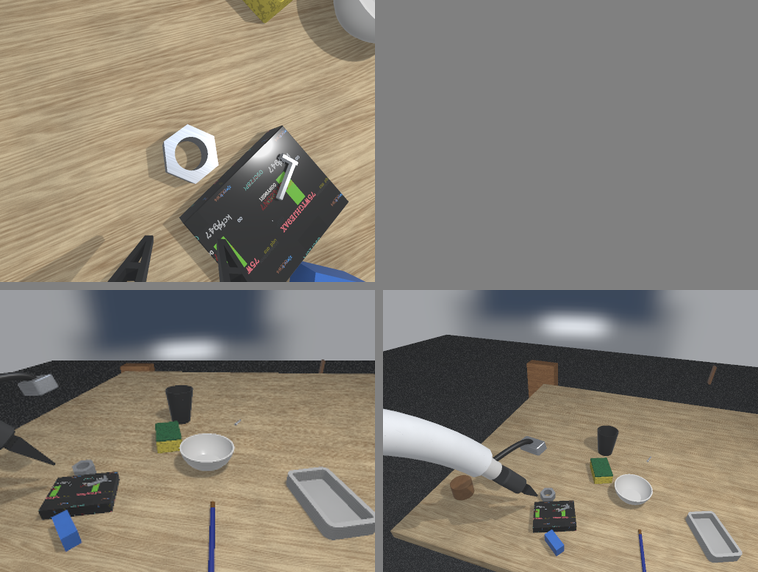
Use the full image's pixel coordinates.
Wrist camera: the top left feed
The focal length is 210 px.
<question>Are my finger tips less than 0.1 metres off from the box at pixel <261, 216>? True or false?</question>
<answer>true</answer>
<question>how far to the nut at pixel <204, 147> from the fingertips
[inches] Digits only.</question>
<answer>2.8</answer>
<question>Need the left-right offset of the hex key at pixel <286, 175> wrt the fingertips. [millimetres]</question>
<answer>76 right</answer>
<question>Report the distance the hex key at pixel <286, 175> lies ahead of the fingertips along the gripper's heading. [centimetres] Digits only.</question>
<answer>5.7</answer>
